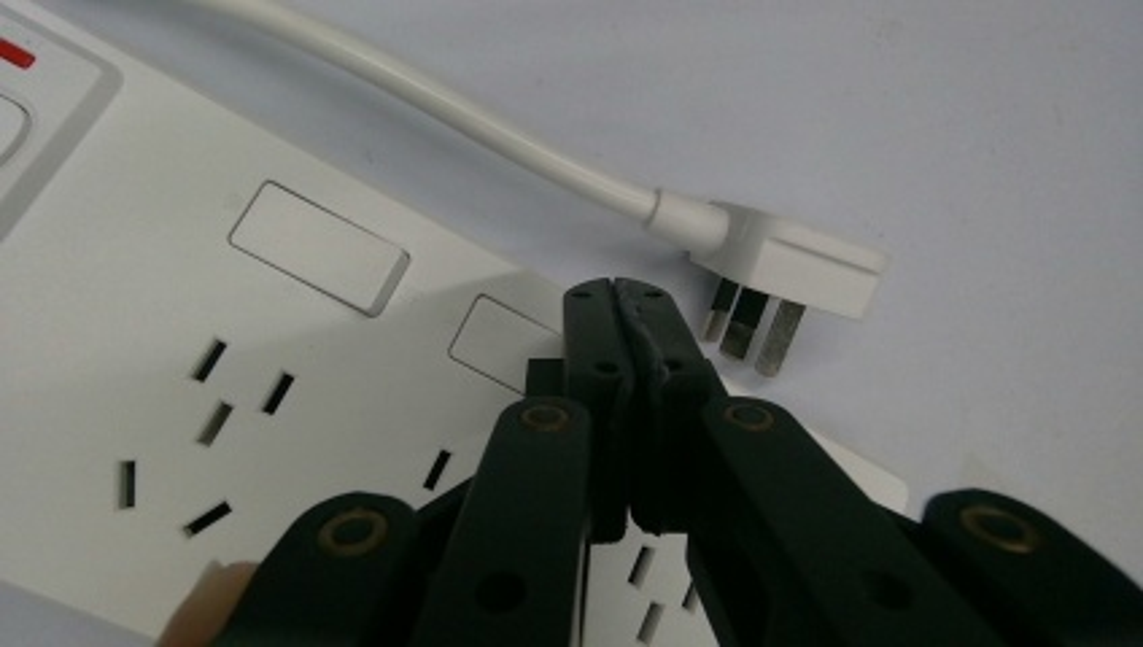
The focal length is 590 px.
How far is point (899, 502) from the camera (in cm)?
13.2
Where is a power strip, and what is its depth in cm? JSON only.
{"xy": [268, 341], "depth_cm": 10.3}
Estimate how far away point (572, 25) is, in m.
0.152
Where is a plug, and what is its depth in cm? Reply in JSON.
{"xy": [780, 260], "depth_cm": 12.2}
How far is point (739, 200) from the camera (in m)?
0.158
